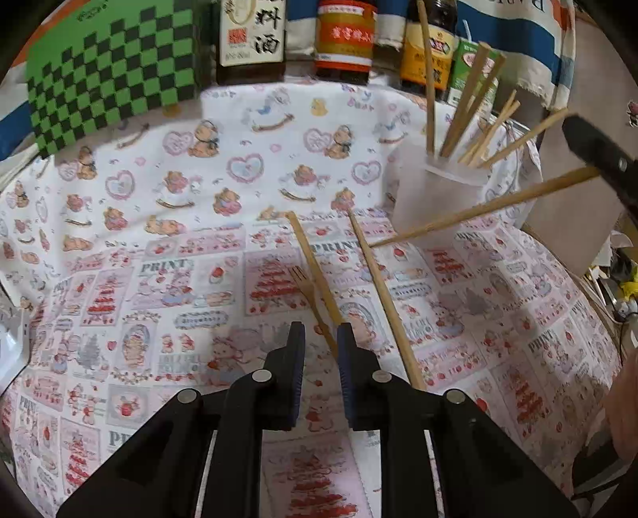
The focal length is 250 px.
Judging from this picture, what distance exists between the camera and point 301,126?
0.663 ft

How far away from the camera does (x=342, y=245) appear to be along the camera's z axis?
24.4cm

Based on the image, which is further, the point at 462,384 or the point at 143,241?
the point at 143,241

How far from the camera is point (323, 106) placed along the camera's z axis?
0.193 metres

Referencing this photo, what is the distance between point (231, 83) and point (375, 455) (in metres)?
0.317

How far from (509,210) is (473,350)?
391 mm

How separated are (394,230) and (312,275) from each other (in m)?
0.119

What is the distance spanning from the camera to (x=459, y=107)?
12.4cm

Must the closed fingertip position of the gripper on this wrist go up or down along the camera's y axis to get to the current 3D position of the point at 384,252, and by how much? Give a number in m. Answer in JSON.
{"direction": "up", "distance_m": 0.048}

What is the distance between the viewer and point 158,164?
18.0 centimetres

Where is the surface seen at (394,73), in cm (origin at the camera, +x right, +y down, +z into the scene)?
(11.0, -27.7, 25.9)

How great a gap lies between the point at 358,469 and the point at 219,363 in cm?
11.3

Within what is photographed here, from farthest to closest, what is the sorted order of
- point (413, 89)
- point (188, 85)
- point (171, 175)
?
1. point (413, 89)
2. point (171, 175)
3. point (188, 85)

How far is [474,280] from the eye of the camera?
218 mm

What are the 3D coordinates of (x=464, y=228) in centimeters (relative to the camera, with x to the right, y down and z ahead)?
(19.9, -5.0, 28.6)

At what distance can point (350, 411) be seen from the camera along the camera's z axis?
2.67 inches

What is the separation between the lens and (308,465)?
0.346 ft

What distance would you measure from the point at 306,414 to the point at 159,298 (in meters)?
0.155

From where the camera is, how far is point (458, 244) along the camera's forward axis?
0.261 metres

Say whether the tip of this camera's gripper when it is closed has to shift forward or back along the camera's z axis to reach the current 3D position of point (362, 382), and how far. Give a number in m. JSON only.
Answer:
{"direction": "back", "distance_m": 0.053}

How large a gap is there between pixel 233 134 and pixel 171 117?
6.1cm

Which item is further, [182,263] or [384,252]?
[384,252]

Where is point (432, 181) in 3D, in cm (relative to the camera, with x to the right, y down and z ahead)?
(10.3, -7.6, 19.3)

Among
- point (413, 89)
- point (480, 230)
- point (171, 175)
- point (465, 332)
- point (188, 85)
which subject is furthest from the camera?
point (480, 230)

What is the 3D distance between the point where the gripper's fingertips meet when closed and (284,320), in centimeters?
5.4

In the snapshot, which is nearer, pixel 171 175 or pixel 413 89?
pixel 171 175

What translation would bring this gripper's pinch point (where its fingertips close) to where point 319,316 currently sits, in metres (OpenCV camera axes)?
(0.002, 0.004, 0.052)
